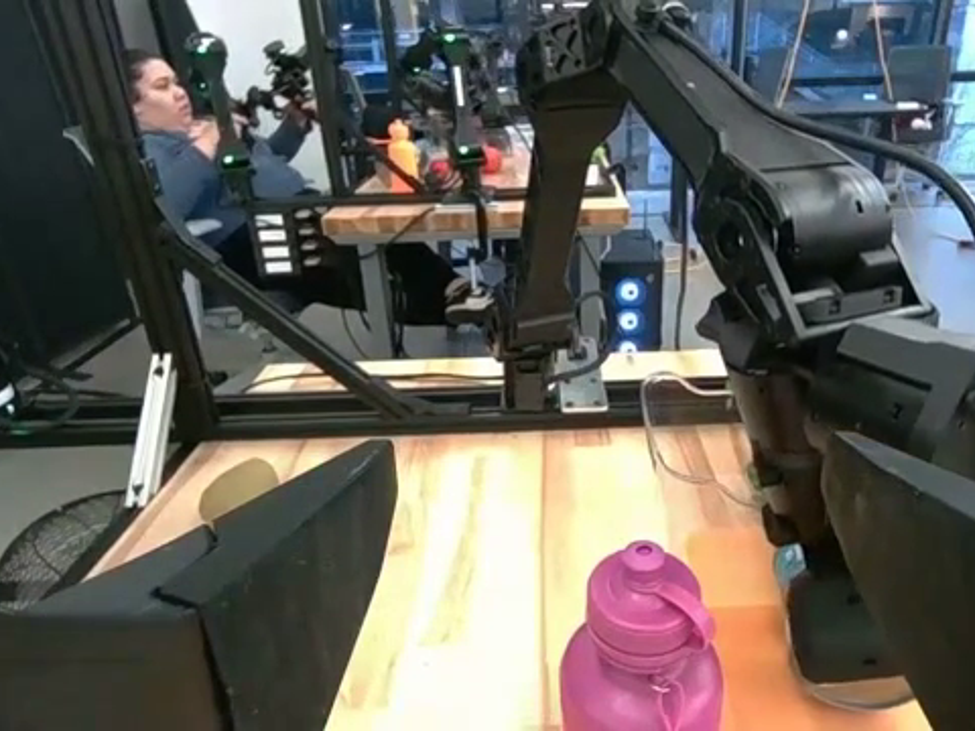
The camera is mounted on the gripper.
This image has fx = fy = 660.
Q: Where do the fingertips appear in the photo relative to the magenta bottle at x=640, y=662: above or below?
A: above
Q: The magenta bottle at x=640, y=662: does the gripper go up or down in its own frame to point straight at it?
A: down
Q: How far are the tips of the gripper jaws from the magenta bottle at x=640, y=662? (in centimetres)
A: 17.7
